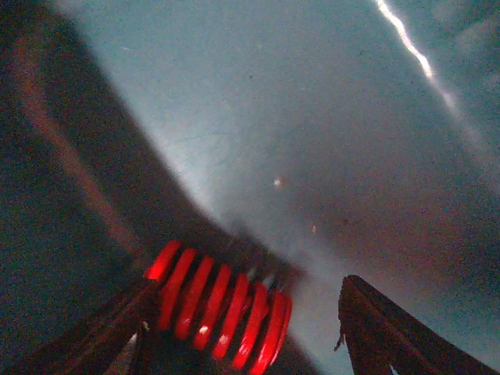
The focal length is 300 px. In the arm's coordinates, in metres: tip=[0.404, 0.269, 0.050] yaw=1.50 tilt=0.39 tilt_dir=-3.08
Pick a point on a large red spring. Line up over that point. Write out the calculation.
Large red spring: pixel (235, 319)
Spot straight below the gripper: (252, 276)
Offset right in the image ≈ -0.004 m
Offset up in the image ≈ -0.010 m
Image right, in the arm's axes = (cos(yaw), sin(yaw)) = (cos(1.50), sin(1.50)) = (0.071, 0.997)
Image up, in the arm's axes = (-sin(yaw), cos(yaw)) = (-0.997, 0.071)
Move = offset right × image right + offset up × image up = -0.004 × (0.071, 0.997) + (-0.010) × (-0.997, 0.071) = (0.010, -0.005) m
New position = tip + move = (0.404, 0.269) + (0.010, -0.005) = (0.414, 0.264) m
Length of the move = √(0.010² + (-0.005)²) = 0.011 m
Lined up before the move (within 0.02 m)? 0.011 < 0.02, so yes
